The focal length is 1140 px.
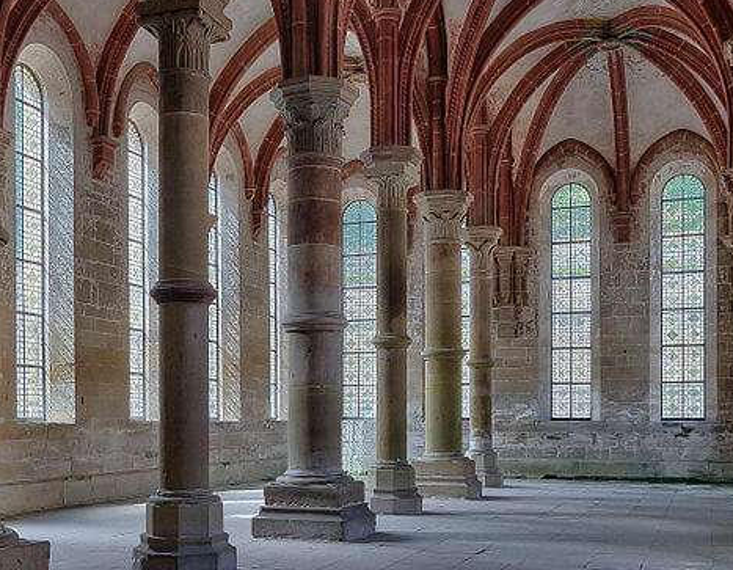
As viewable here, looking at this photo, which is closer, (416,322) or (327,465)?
(327,465)

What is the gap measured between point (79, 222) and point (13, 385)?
2.95 meters

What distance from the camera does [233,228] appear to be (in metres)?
23.6

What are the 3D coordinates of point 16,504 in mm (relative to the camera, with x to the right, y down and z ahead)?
(-4653, 2917, 15234)

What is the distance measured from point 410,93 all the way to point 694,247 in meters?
11.6

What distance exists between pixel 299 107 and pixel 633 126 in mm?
15458

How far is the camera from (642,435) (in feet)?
81.7

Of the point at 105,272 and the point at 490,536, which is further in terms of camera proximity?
the point at 105,272

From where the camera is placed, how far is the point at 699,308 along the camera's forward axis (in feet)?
82.0

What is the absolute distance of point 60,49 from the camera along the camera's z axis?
17.1m

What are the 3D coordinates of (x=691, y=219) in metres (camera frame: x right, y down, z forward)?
(7.23, -1.47, 25.42)

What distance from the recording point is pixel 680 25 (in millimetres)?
20572

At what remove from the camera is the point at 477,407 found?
69.1ft

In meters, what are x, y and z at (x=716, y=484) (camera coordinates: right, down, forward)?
(7.10, 4.03, 23.38)

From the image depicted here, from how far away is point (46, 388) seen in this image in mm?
17028

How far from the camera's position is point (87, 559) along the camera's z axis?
33.4 feet

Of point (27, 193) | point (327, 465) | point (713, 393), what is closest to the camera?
point (327, 465)

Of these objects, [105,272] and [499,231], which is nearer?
[105,272]

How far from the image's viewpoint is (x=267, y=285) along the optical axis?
24.7m

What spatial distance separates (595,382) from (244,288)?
8183mm

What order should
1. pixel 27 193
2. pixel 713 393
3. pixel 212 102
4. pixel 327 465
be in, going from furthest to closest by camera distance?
pixel 713 393, pixel 212 102, pixel 27 193, pixel 327 465

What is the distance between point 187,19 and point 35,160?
8351 millimetres

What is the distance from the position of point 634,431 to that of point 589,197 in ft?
17.8
